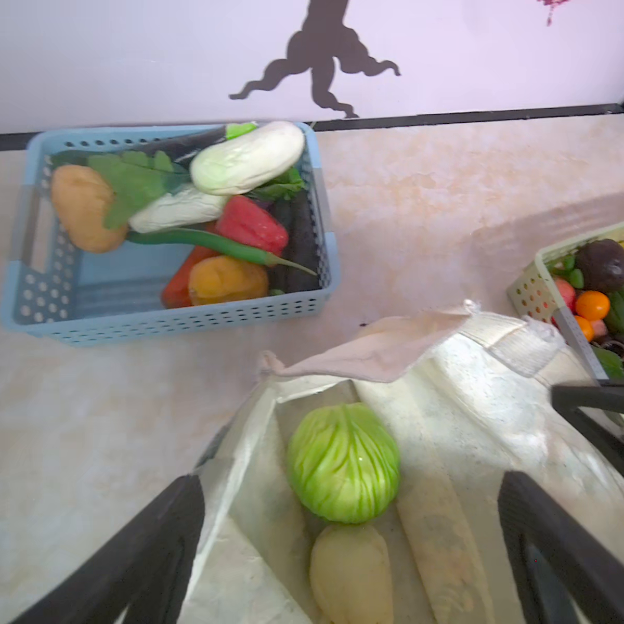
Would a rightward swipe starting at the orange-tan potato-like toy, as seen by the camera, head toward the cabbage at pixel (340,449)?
Yes.
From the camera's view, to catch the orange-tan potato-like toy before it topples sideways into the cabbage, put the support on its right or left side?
Right.
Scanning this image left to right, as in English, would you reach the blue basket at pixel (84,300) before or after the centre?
Before.
